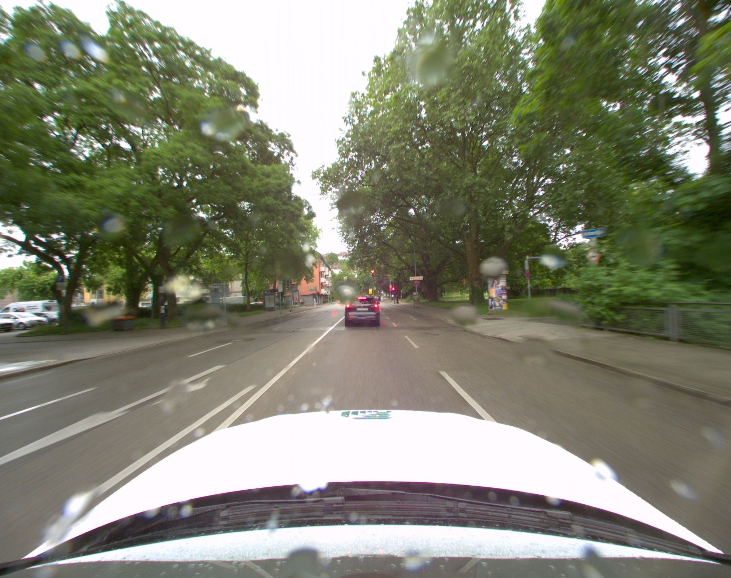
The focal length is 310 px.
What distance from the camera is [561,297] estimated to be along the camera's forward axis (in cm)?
1864

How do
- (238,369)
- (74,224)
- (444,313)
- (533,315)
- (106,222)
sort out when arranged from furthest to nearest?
(444,313) > (533,315) > (106,222) > (74,224) > (238,369)

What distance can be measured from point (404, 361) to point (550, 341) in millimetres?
4484

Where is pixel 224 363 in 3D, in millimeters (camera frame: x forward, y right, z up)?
(7457, -3427, -1778)

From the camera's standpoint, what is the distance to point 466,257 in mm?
29085

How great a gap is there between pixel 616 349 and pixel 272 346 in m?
9.26

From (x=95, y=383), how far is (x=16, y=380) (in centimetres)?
258

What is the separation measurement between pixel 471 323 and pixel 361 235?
20.9m

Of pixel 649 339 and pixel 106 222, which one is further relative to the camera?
pixel 106 222

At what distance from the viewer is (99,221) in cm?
1147

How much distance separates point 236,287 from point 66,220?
211 ft

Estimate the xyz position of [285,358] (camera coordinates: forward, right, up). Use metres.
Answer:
(7.74, -2.02, -1.72)

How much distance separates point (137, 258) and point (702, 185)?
3020 centimetres

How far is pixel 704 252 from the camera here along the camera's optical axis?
867 centimetres

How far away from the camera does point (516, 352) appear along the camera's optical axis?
26.5 feet

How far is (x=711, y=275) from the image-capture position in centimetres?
882

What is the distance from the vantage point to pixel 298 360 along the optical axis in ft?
24.6

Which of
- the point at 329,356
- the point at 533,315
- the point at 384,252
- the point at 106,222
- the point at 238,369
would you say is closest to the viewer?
the point at 238,369

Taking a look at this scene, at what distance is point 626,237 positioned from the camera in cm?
964

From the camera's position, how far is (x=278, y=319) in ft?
80.9

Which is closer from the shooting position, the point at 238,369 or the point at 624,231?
the point at 238,369

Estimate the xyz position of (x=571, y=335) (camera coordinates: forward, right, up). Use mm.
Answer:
(9655, 6364, -1425)

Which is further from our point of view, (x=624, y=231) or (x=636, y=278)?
(x=624, y=231)
